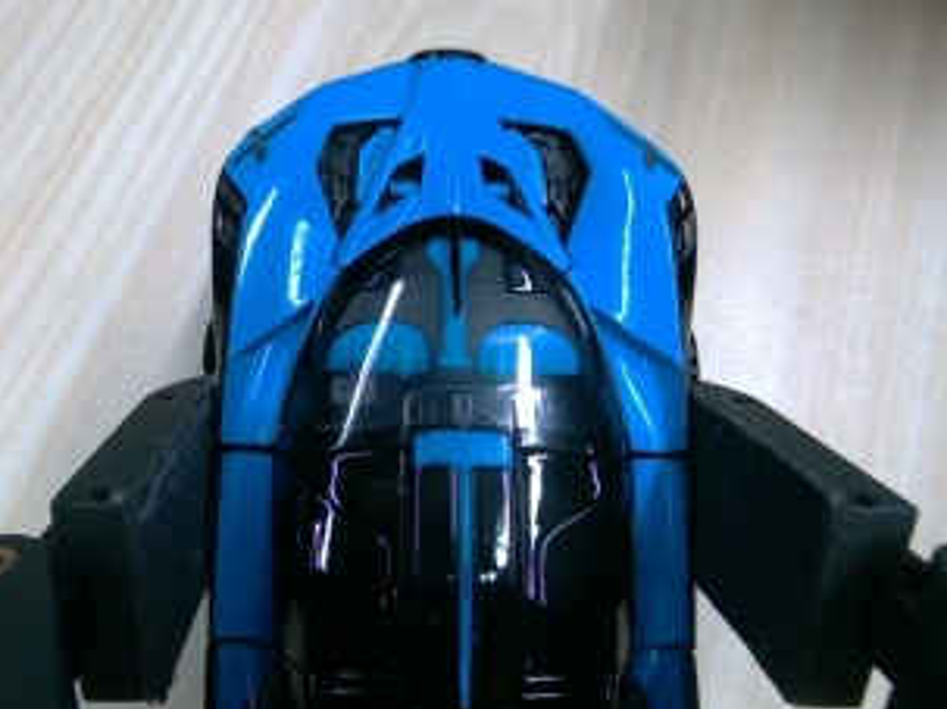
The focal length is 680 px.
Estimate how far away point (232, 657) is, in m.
0.077
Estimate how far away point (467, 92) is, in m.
0.092
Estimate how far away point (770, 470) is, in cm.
7.0
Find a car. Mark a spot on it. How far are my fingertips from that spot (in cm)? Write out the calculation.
Where the fingertips would meet: at (442, 420), depth ≈ 11.4 cm
Car: at (451, 348), depth ≈ 8.1 cm
Forward = object depth - fingertip depth = 8.1 - 11.4 = -3.3 cm
Right of the fingertips ≈ -0.2 cm
Down from the fingertips ≈ -1.1 cm
Distance = sqrt(forward^2 + right^2 + down^2) = sqrt((-3.3)^2 + (-0.2)^2 + (-1.1)^2) = 3.5 cm
